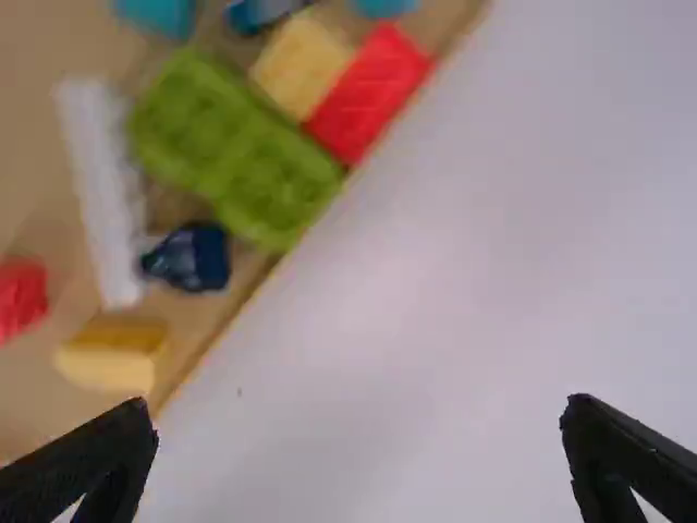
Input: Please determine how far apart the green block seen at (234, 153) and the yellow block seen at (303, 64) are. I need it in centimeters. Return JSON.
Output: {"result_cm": 5.2}
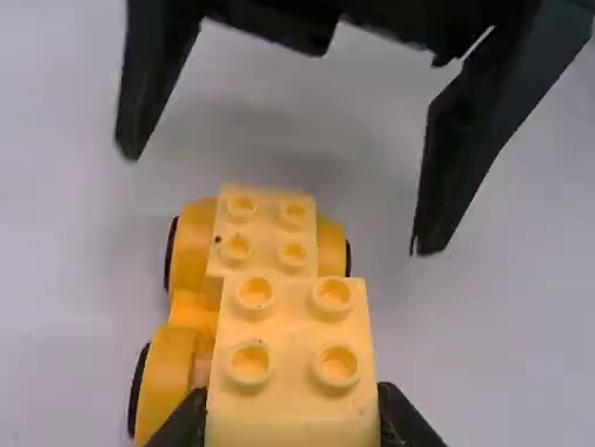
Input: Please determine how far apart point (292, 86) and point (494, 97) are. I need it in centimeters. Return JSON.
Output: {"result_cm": 15.3}
